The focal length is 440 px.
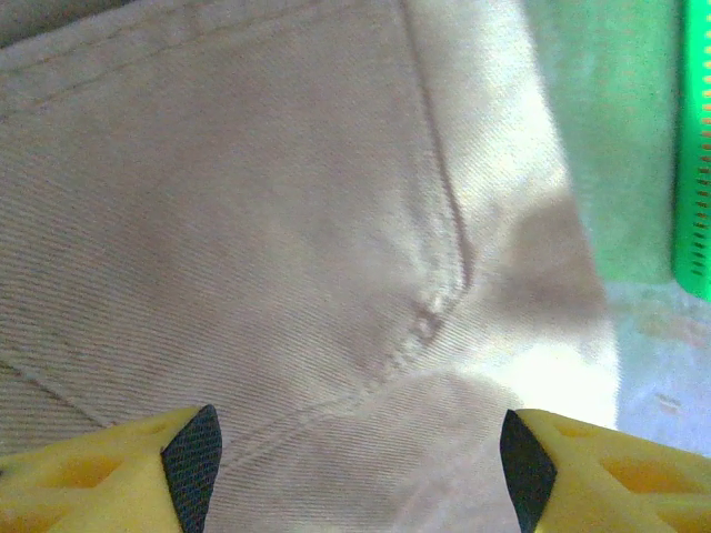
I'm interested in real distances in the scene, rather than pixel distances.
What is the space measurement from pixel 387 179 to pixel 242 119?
53 mm

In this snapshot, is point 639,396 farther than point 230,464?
Yes

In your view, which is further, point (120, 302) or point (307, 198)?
point (307, 198)

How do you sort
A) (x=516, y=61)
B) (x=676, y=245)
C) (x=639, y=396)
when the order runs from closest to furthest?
(x=516, y=61) → (x=676, y=245) → (x=639, y=396)

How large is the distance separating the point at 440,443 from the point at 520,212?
113mm

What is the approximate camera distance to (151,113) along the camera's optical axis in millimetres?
106

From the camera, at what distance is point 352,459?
0.18 metres

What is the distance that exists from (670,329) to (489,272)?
23.9 centimetres

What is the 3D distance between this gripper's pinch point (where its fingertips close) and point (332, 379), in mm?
66

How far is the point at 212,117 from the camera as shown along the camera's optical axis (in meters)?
0.11

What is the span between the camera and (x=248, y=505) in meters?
0.15

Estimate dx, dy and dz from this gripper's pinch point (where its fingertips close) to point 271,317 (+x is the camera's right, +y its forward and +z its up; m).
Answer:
(-0.028, 0.044, 0.014)

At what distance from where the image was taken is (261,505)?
0.511 ft

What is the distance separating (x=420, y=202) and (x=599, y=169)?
12.1cm

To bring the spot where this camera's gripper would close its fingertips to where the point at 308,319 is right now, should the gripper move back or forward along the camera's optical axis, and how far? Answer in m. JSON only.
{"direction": "forward", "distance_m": 0.052}

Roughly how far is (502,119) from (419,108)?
4.3 cm

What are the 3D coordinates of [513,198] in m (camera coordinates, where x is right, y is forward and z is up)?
(0.068, 0.187, 0.029)

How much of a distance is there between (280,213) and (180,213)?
29 millimetres

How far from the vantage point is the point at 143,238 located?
112mm

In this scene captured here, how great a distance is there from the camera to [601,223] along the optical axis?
23.7 cm

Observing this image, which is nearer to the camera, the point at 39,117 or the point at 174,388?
the point at 39,117

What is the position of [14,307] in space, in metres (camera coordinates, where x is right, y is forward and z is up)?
(-0.079, 0.101, -0.010)

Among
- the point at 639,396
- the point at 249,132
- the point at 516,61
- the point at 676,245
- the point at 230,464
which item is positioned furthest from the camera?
the point at 639,396

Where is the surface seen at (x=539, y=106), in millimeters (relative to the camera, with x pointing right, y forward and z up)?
(77, 181, 67)

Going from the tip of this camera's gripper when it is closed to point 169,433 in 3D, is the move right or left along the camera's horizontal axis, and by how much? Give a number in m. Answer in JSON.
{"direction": "left", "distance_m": 0.034}

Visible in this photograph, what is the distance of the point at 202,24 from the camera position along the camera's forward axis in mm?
107

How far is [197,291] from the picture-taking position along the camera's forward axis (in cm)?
12.4
